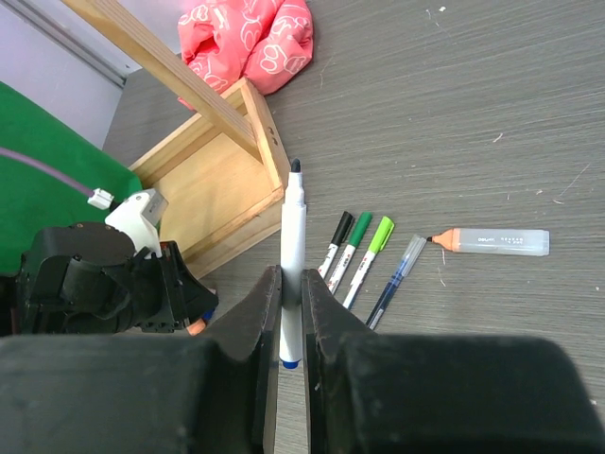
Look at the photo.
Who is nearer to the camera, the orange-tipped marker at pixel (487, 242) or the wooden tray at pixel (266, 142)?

Pretty sure it's the orange-tipped marker.

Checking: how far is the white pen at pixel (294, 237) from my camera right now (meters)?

I'd say 0.139 m.

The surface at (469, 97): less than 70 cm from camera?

yes

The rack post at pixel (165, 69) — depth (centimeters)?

About 36.3 cm from the camera.

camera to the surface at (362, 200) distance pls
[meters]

About 0.436 m from the camera.

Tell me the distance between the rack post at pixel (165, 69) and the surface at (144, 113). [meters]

Straight line: 0.456 m.

